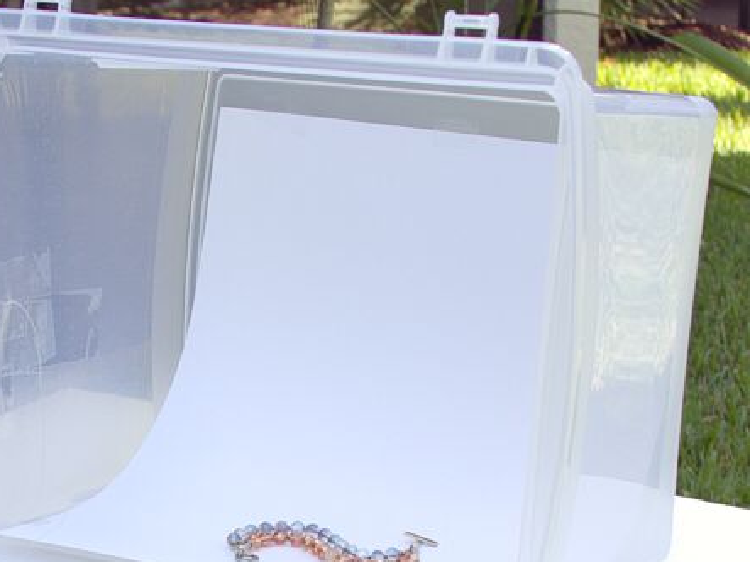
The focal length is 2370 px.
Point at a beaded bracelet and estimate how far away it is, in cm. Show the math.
Pixel: (327, 547)
Edges: (229, 535), (437, 545)
Apparent size = sqrt((437 - 229)^2 + (545 - 535)^2) = 208 px
Real size: about 16.7 cm
Depth = focal length * real size / apparent size = 2370 * 16.7 / 208 = 190.3 cm
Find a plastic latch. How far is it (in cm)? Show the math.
Pixel: (468, 27)
Edges: (442, 36), (498, 24)
Apparent size = sqrt((498 - 442)^2 + (36 - 24)^2) = 57 px
Real size: about 4.0 cm
Depth = focal length * real size / apparent size = 2370 * 4.0 / 57 = 166.3 cm
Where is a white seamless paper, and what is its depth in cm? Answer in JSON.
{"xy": [349, 368], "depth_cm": 201.5}
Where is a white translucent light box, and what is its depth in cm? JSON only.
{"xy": [295, 324], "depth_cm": 204.3}
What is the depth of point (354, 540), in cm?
193.0
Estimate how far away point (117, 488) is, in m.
2.028
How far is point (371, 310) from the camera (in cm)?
200.7
